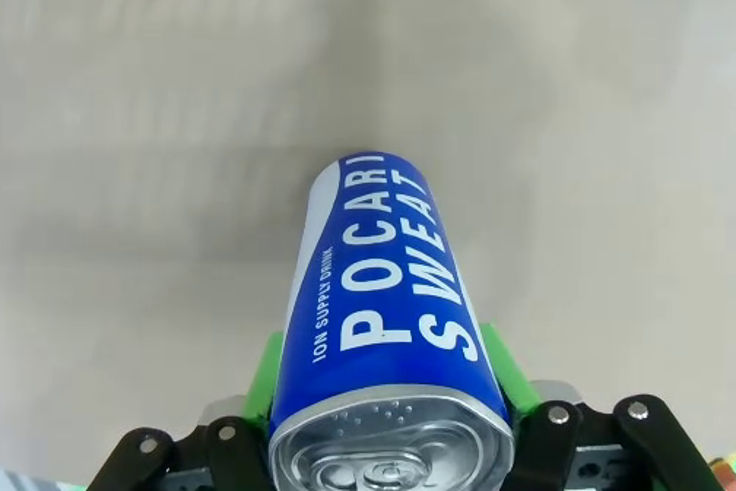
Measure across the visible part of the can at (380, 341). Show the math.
True size: about 4.5 cm
Endpoints: (283, 343), (483, 339)
Size in pixels = sqrt((483 - 283)^2 + (343 - 339)^2) = 200 px
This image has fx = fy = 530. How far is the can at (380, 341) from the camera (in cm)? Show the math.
Distance = focal length * true size / size in pixels = 530 * 4.5 / 200 = 11.9 cm
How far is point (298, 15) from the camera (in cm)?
18.9
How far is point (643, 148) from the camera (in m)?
0.21
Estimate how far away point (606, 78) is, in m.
0.20
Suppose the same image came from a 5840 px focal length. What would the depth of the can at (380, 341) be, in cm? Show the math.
Distance = focal length * true size / size in pixels = 5840 * 4.5 / 200 = 131.4 cm
